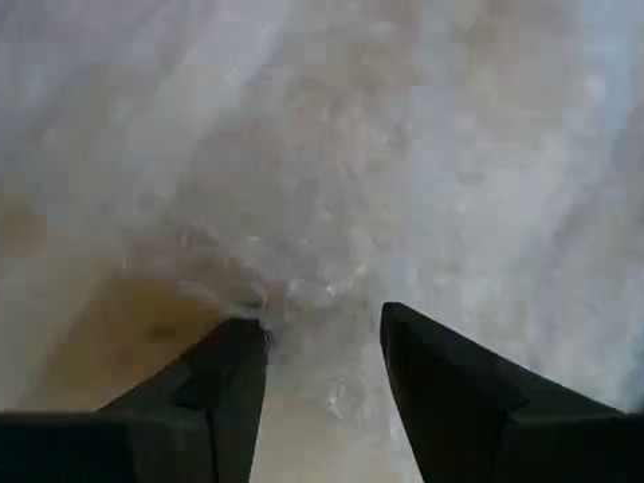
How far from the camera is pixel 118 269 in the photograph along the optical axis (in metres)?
0.092

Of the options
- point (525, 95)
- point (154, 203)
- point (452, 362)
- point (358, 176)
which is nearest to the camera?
point (452, 362)

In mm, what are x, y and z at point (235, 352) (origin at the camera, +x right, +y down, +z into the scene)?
(-15, 19, 75)

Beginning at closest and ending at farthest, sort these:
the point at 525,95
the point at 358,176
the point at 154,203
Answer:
1. the point at 154,203
2. the point at 358,176
3. the point at 525,95

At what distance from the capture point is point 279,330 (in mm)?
112

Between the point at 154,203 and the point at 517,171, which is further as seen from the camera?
the point at 517,171

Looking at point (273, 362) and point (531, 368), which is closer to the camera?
point (273, 362)

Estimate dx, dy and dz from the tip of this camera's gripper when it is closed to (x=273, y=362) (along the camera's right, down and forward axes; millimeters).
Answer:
(-14, 11, 2)

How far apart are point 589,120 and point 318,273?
114mm

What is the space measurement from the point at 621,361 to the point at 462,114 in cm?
12.7

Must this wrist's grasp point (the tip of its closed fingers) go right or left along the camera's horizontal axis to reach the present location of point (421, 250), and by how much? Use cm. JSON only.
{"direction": "right", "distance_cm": 2.8}

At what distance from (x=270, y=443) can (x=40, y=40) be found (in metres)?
0.108

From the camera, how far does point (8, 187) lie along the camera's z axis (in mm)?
81

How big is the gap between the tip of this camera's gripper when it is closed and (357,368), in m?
0.023

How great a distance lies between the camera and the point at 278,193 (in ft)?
0.353

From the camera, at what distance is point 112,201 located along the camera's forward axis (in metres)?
0.090

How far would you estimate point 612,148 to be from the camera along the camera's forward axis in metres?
0.164

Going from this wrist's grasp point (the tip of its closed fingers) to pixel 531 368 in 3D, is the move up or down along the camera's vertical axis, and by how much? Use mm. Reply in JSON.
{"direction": "down", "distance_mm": 25}

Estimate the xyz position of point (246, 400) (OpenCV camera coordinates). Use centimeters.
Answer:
(-1.4, 2.9, 7.7)

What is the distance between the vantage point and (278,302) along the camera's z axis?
0.111 meters

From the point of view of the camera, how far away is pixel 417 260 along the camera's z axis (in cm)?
13.0

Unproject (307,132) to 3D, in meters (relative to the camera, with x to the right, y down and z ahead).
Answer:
(-0.004, -0.027, 0.110)

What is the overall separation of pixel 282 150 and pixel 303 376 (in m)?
0.060

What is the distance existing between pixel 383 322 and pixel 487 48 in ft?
0.290

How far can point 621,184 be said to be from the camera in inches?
6.67

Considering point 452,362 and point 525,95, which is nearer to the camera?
point 452,362
